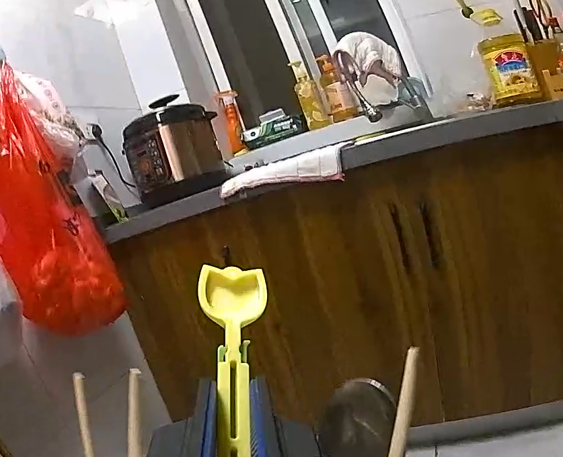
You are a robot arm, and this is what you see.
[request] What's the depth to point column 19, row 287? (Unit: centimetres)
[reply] 67.9 centimetres
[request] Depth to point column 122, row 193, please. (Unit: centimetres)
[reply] 120.7 centimetres
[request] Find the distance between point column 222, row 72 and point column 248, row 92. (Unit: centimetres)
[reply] 14.5 centimetres
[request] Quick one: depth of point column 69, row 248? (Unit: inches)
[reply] 32.2 inches
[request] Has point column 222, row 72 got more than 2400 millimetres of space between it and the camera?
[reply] No
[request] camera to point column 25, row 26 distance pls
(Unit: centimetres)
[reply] 97.6 centimetres
